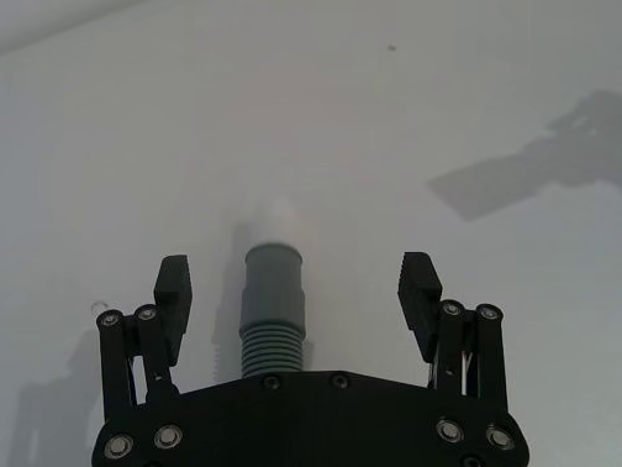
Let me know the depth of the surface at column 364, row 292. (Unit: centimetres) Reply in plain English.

The surface at column 364, row 292 has a depth from the camera of 22.6 cm.

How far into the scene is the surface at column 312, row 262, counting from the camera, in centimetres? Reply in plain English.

The surface at column 312, row 262 has a depth from the camera of 23.4 cm.

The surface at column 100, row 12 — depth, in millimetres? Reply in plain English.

Relative to the camera, the surface at column 100, row 12 sits at a depth of 360 mm.

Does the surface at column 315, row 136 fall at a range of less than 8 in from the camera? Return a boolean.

False

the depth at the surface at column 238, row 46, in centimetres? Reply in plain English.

From where the picture was taken, the surface at column 238, row 46 is about 31.9 cm away.

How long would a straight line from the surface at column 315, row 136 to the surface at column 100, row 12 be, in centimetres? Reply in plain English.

Straight-line distance, the surface at column 315, row 136 to the surface at column 100, row 12: 22.0 cm.

